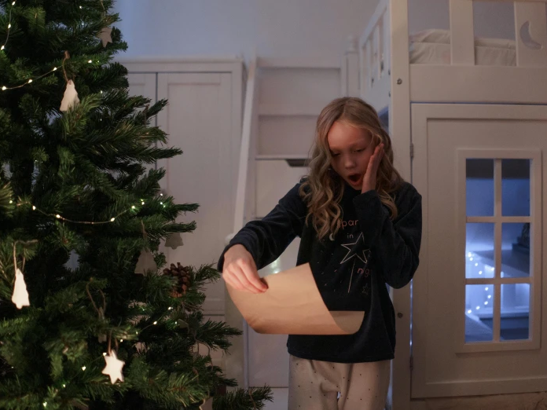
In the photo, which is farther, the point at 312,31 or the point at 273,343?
the point at 312,31

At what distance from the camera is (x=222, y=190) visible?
98.4 inches

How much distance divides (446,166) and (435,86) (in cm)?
28

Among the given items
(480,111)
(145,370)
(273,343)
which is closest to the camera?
(145,370)

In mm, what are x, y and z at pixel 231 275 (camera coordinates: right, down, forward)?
(-79, 133, 943)

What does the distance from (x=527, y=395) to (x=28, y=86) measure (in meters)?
1.85

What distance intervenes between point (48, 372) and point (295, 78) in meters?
2.26

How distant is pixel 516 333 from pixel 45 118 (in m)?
1.71

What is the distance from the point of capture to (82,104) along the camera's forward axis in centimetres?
89

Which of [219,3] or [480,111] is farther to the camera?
[219,3]

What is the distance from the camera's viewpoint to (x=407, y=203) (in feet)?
3.99

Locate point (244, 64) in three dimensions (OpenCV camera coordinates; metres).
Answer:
(-0.15, -0.73, 2.59)

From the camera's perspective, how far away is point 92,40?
1.03 meters

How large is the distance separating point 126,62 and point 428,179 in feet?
5.30

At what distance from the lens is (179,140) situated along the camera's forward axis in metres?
2.53

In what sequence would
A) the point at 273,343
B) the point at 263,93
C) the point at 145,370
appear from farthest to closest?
the point at 263,93
the point at 273,343
the point at 145,370

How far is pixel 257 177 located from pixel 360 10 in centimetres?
127

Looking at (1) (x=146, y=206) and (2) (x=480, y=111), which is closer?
(1) (x=146, y=206)

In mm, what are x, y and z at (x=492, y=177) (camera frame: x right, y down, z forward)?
(796, -102, 1818)

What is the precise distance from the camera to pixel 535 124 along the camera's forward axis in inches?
70.2

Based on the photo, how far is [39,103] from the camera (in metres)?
0.99

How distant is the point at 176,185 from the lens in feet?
8.29

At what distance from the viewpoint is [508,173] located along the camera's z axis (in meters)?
1.81
